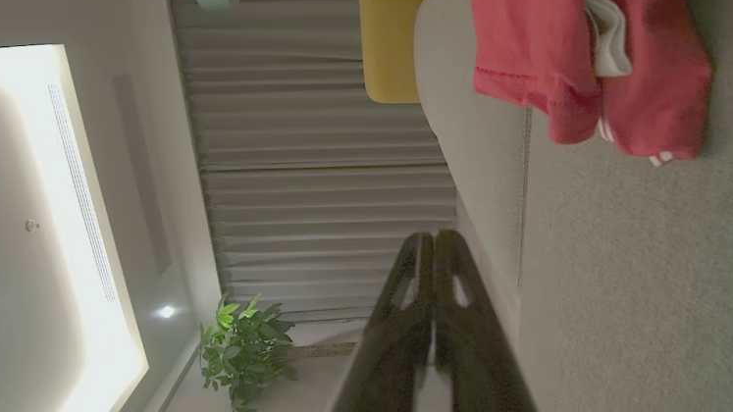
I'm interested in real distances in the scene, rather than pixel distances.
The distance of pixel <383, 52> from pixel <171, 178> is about 2.2 meters.
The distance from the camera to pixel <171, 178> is 4.1 meters.
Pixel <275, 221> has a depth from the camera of 4.2 meters.
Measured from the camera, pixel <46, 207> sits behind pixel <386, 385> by 2.9 meters.
